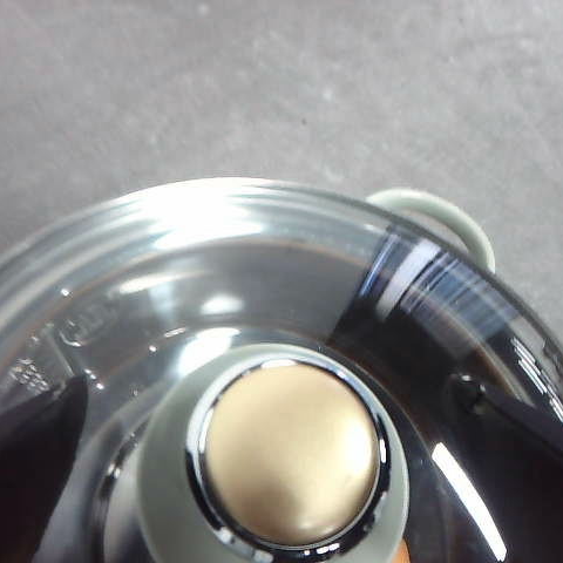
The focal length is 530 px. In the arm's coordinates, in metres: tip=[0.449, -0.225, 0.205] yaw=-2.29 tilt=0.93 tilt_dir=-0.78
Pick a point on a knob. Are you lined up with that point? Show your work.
Knob: at (290, 452)
Going straight down, the gripper lands at: (268, 389)
Error right in the picture ≈ 0.005 m
Error up in the picture ≈ -0.017 m
Picture right, in the arm's axes = (cos(yaw), sin(yaw)) = (cos(-2.29), sin(-2.29)) = (-0.659, -0.752)
Picture up, in the arm's axes = (-sin(yaw), cos(yaw)) = (0.752, -0.659)
Move = error right × picture right + error up × picture up = 0.005 × (-0.659, -0.752) + (-0.017) × (0.752, -0.659) = (-0.016, 0.007) m
Goal = tip + move = (0.449, -0.225) + (-0.016, 0.007) = (0.433, -0.218) m
Distance to move = √((-0.016)² + 0.007²) = 0.017 m
Lined up (within 0.02 m)? 0.017 < 0.02, so yes
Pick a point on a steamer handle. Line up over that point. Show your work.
Steamer handle: at (436, 217)
Going straight down, the gripper lands at: (268, 389)
Error right in the picture ≈ 0.085 m
Error up in the picture ≈ 0.113 m
Picture right, in the arm's axes = (cos(yaw), sin(yaw)) = (cos(-2.29), sin(-2.29)) = (-0.659, -0.752)
Picture up, in the arm's axes = (-sin(yaw), cos(yaw)) = (0.752, -0.659)
Move = error right × picture right + error up × picture up = 0.085 × (-0.659, -0.752) + 0.113 × (0.752, -0.659) = (0.029, -0.138) m
Goal = tip + move = (0.449, -0.225) + (0.029, -0.138) = (0.478, -0.363) m
Distance to move = √(0.029² + (-0.138)²) = 0.141 m
Lined up already (within 0.02 m)? 0.141 ≥ 0.02, so no
